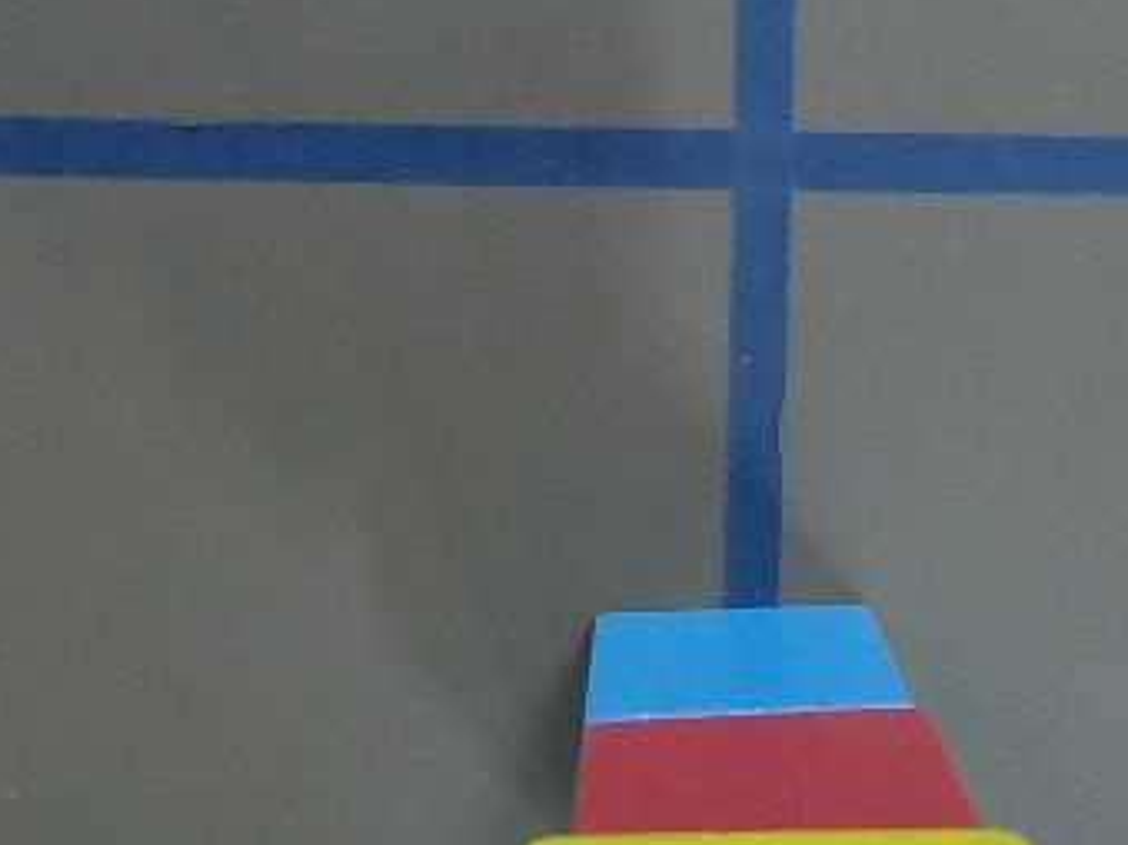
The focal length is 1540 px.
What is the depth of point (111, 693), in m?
0.271
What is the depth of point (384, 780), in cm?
27.4
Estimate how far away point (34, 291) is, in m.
0.260
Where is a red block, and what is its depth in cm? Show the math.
Position in the image: (776, 770)
Edge pixels: (579, 774), (952, 767)
Size in the image = sqrt((952 - 579)^2 + (774 - 767)^2) = 373 px
Real size ≈ 4.9 cm
Depth = focal length * real size / size in the image = 1540 * 4.9 / 373 = 20.2 cm
